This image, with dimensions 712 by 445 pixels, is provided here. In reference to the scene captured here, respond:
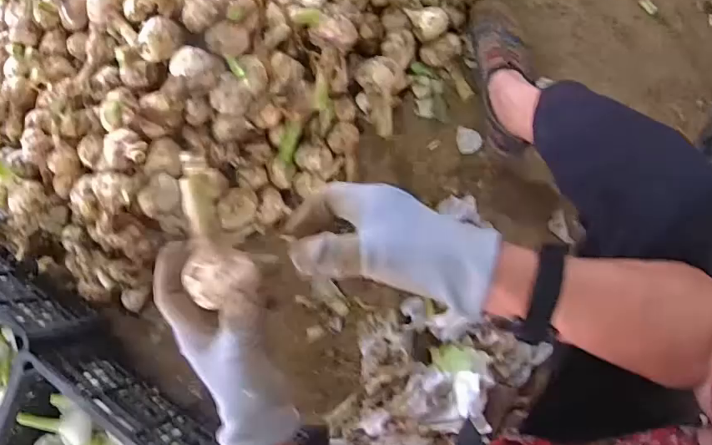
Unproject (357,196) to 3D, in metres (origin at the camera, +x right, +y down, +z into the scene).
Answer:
(0.001, -0.017, 0.337)

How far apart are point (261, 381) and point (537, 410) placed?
0.287 m

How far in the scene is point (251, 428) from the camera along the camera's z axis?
34.4 centimetres

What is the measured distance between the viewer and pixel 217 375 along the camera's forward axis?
343mm

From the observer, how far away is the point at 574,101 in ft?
1.542

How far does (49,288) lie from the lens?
2.577ft

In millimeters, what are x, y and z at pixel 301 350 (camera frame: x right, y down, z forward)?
(-75, 187, 737)

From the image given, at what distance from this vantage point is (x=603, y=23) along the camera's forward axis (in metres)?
0.696

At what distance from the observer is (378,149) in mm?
760

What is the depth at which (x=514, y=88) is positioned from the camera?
62.5 centimetres

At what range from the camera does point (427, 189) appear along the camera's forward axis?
0.733 m

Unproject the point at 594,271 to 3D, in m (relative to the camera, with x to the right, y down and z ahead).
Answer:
(0.152, 0.031, 0.298)

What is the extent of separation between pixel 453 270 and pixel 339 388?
490 mm

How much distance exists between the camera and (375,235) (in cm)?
31.3
